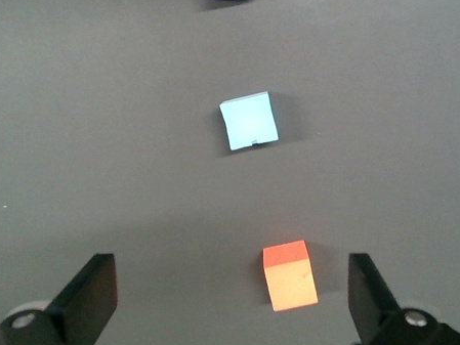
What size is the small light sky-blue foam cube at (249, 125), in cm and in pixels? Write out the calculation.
True span ≈ 6.3 cm
Edge pixels: (243, 97), (254, 144)
Span in the image = sqrt((254 - 243)^2 + (144 - 97)^2) = 48 px
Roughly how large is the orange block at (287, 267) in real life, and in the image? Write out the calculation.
True span ≈ 8.2 cm
Edge pixels: (282, 245), (296, 307)
Span in the image = sqrt((296 - 282)^2 + (307 - 245)^2) = 64 px
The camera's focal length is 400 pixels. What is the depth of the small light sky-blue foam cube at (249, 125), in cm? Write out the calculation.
Depth = focal length * true span / span in the image = 400 * 6.3 / 48 = 52.5 cm
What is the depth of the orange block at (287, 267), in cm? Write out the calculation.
Depth = focal length * true span / span in the image = 400 * 8.2 / 64 = 51.2 cm
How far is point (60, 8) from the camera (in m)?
0.536
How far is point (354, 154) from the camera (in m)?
0.555
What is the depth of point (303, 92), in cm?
54.6
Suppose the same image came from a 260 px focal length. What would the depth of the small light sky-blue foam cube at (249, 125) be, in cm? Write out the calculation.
Depth = focal length * true span / span in the image = 260 * 6.3 / 48 = 34.1 cm
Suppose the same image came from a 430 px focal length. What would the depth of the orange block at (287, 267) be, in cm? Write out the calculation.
Depth = focal length * true span / span in the image = 430 * 8.2 / 64 = 55.1 cm
